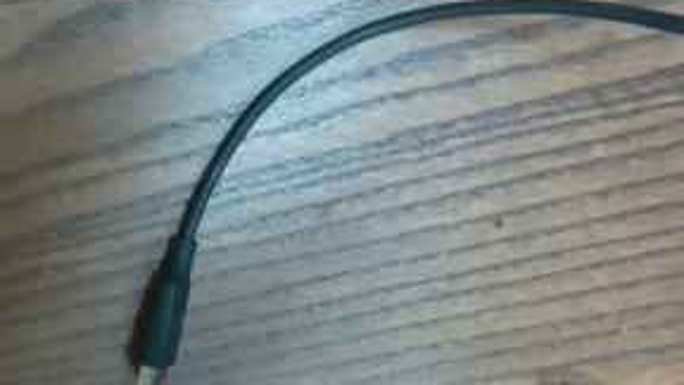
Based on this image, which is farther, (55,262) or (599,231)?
(599,231)

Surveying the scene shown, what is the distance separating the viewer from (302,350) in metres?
0.229

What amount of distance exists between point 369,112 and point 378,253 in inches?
1.60

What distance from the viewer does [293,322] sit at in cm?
22.7

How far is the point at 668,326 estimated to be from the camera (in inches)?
10.15

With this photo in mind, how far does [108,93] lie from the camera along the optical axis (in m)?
0.209

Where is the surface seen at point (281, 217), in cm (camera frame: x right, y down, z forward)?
(-1.8, 0.7, 22.4)

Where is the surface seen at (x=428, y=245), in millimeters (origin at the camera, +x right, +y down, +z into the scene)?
(25, 16, 236)

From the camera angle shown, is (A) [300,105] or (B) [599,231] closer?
(A) [300,105]

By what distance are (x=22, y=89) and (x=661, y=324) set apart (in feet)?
0.674

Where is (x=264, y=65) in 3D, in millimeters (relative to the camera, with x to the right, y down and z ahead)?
(-22, -35, 219)

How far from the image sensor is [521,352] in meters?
0.246

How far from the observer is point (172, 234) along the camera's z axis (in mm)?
216

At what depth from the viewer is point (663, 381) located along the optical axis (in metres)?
0.259

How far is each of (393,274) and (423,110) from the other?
48 millimetres

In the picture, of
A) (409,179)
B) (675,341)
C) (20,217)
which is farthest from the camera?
(675,341)

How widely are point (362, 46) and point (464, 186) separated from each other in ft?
0.166

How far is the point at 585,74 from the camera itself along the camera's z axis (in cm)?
24.3

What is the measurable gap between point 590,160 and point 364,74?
73 mm

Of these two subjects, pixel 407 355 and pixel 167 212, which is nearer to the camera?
pixel 167 212

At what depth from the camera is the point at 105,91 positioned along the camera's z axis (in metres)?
0.209

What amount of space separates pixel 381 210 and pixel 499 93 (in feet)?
0.155

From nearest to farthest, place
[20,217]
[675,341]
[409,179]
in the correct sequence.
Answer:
1. [20,217]
2. [409,179]
3. [675,341]
